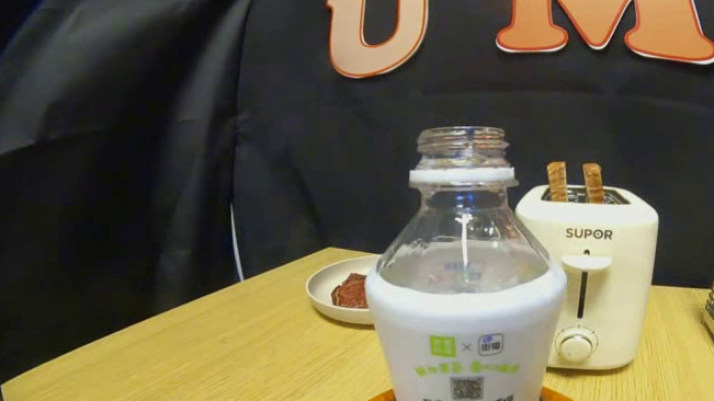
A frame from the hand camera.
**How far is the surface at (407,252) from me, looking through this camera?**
~9.1cm.

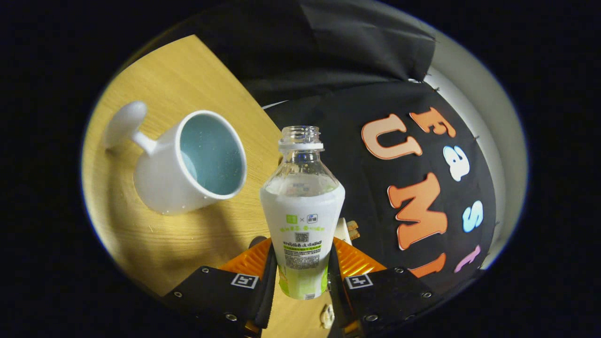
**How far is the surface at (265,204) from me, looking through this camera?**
~8.9cm.

